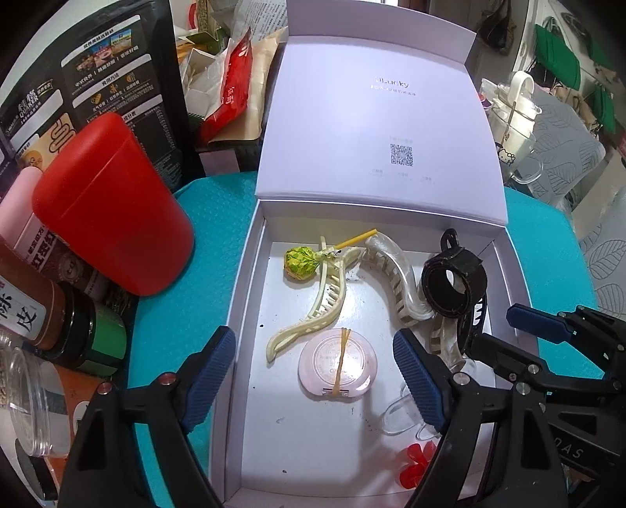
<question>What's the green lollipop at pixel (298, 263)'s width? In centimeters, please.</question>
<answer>2.7</answer>
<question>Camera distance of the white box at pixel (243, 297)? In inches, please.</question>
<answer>5.9</answer>
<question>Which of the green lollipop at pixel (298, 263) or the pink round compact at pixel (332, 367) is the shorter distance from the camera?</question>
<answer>pink round compact</answer>
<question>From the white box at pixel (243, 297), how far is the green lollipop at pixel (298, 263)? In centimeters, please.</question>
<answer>4.9</answer>
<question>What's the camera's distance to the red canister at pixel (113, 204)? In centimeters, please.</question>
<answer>11.6</answer>
